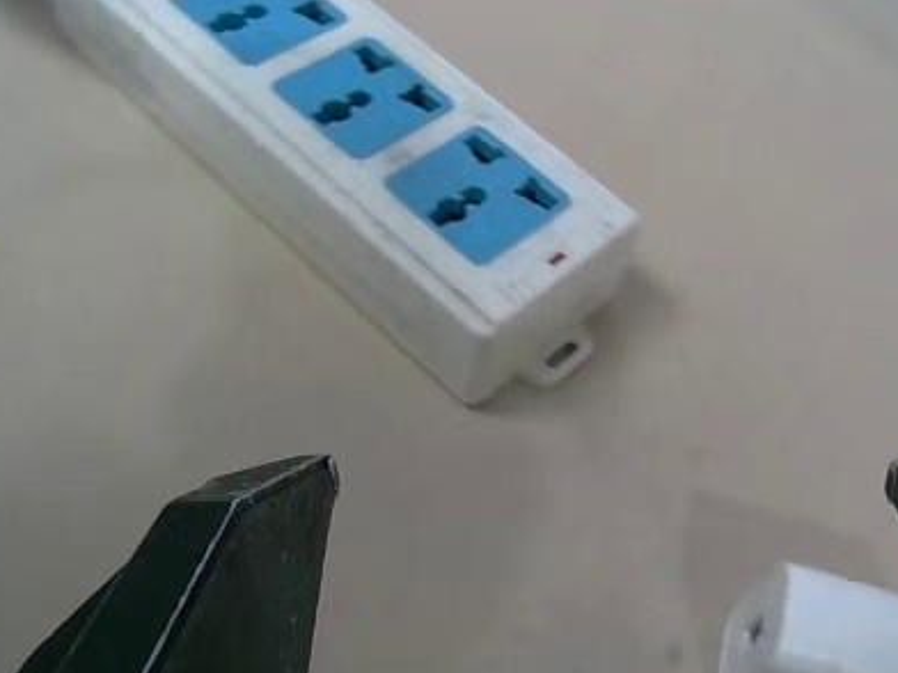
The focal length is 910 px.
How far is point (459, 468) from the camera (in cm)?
21.6
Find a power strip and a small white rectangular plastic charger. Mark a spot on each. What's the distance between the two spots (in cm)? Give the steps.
Power strip: pixel (404, 181), depth ≈ 21.8 cm
Small white rectangular plastic charger: pixel (832, 655), depth ≈ 18.1 cm
Offset across the image ≈ 13.8 cm
Depth offset = 21.8 − 18.1 = 3.7 cm
Distance = √(offset across the image² + depth offset²) = √(13.8² + 3.7²) = 14.3 cm
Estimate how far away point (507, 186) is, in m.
0.22
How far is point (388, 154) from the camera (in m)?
0.22
